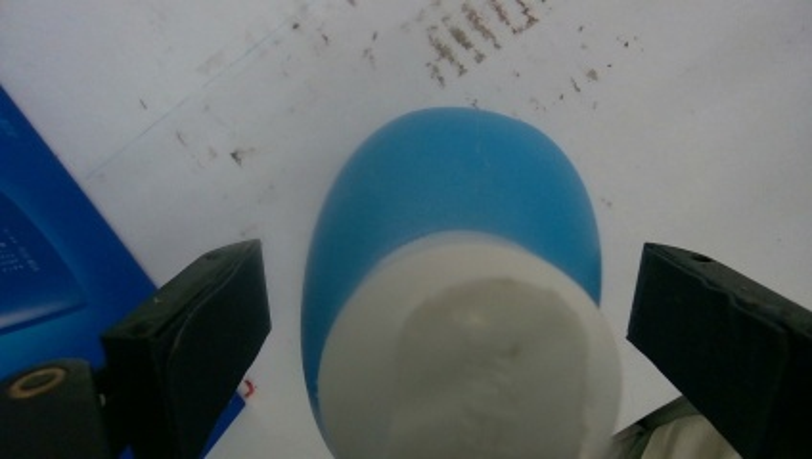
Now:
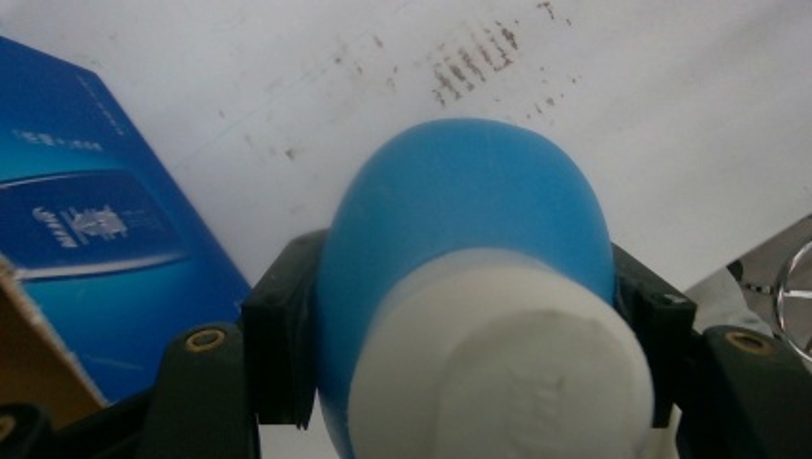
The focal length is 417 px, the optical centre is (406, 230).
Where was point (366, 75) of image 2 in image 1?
[335, 45]
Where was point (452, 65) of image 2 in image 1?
[454, 28]
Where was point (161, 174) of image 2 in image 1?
[63, 187]
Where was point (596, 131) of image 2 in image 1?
[658, 114]
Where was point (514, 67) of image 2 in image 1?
[540, 28]
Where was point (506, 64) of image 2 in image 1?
[529, 23]
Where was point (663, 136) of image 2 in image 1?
[755, 119]
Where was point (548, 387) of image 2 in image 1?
moved
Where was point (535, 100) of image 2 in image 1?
[571, 73]
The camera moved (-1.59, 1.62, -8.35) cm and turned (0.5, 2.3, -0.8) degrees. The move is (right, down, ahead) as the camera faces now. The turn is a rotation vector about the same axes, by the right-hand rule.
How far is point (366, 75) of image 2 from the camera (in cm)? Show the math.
Same point in image 1: (335, 45)
Lens distortion: small
Without the rotation = (335, 45) rotated by (-0.5, -2.3, 0.8) degrees = (321, 47)
Shift in x = 321 - 366 = -45 px
Pixels from centre = 321 - 406 = -85 px
Depth = (focal length * move right - pixels from centre * move ahead) / shift = (417 * (-1.59) - (-85) * (-8.35)) / (-45) = (-663.03 - 709.75) / (-45) = -1372.78 / (-45) = 30.5 cm
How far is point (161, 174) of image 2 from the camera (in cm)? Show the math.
Same point in image 1: (63, 187)
Lens distortion: small
Without the rotation = (63, 187) rotated by (-0.5, -2.3, 0.8) degrees = (35, 184)
Shift in x = 35 - 161 = -126 px
Pixels from centre = 35 - 406 = -371 px
Depth = (focal length * move right - pixels from centre * move ahead) / shift = (417 * (-1.59) - (-371) * (-8.35)) / (-126) = (-663.03 - 3097.85) / (-126) = -3760.88 / (-126) = 29.8 cm
